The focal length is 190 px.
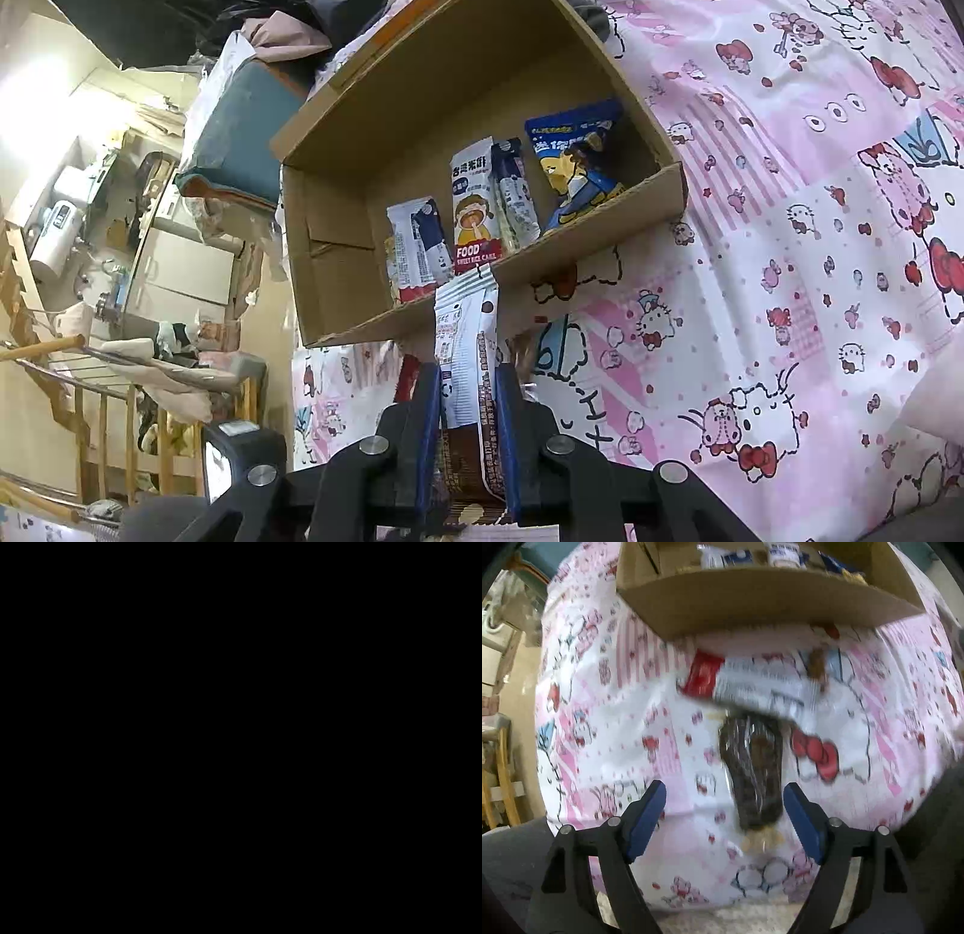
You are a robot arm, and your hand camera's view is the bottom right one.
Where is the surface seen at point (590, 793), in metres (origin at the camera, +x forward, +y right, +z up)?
(0.140, -0.130, -0.056)

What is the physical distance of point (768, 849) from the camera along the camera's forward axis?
129 millimetres

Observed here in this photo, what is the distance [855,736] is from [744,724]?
10.8 cm

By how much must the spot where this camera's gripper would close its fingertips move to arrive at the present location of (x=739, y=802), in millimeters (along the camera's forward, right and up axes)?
(4, 12, -16)

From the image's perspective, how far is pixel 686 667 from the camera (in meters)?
0.15

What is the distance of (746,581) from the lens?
0.260 ft

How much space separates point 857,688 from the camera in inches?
5.82

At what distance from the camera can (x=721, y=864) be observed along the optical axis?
128 millimetres

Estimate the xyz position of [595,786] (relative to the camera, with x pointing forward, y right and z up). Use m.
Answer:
(0.141, -0.122, -0.049)

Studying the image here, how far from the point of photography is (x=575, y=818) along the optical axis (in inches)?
5.30

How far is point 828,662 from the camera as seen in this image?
15.2 centimetres

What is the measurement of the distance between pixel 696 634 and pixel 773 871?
0.23 metres

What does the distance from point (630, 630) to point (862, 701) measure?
9.82 inches

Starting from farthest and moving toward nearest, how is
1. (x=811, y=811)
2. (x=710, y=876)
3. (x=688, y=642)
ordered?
(x=688, y=642) → (x=710, y=876) → (x=811, y=811)

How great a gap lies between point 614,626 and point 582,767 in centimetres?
15.7

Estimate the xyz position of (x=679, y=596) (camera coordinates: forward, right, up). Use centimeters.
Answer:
(8.7, -2.7, 8.3)

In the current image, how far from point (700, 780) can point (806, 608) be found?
0.556 feet

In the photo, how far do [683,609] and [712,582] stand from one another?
0.04 meters

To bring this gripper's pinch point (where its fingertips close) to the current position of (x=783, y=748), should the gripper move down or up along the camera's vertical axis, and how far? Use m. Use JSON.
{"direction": "up", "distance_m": 0.024}

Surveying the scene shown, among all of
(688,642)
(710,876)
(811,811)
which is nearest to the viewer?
(811,811)

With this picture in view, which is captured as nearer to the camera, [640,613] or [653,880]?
[640,613]

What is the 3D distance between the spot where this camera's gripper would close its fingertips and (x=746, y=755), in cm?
2.6

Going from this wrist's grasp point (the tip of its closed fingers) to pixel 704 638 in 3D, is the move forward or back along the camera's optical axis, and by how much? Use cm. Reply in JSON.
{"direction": "forward", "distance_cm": 2.5}

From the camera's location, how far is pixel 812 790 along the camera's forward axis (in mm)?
137

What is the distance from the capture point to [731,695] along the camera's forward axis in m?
0.13

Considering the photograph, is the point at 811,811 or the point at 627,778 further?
the point at 627,778

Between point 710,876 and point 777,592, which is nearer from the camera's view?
point 777,592
